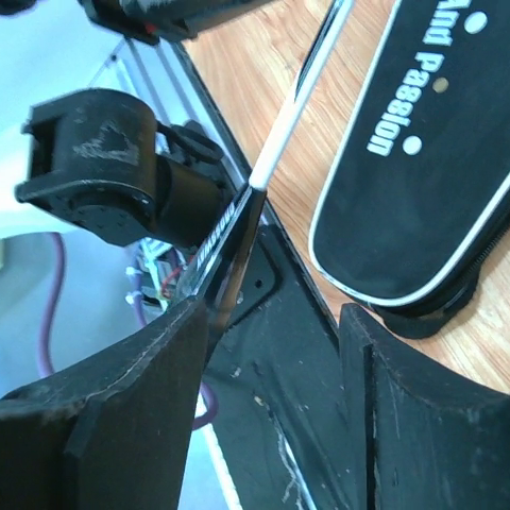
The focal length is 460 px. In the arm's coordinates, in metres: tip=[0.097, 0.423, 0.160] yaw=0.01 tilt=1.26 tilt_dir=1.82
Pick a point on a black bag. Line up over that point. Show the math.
Black bag: at (495, 73)
Where the gripper would land: (427, 345)
Offset right in the picture ≈ 0.060 m
Offset up in the picture ≈ 0.138 m
Picture right, in the arm's axes = (cos(yaw), sin(yaw)) = (cos(0.01), sin(0.01)) = (1.000, 0.010)
Picture up, in the arm's axes = (-sin(yaw), cos(yaw)) = (-0.010, 1.000)
Move = offset right × picture right + offset up × picture up = 0.060 × (1.000, 0.010) + 0.138 × (-0.010, 1.000) = (0.059, 0.139) m
Goal = tip + move = (0.097, 0.423) + (0.059, 0.139) = (0.156, 0.562) m
Length of the move = √(0.059² + 0.139²) = 0.151 m
Lined up to begin with (within 0.02 m)? 0.151 ≥ 0.02, so no
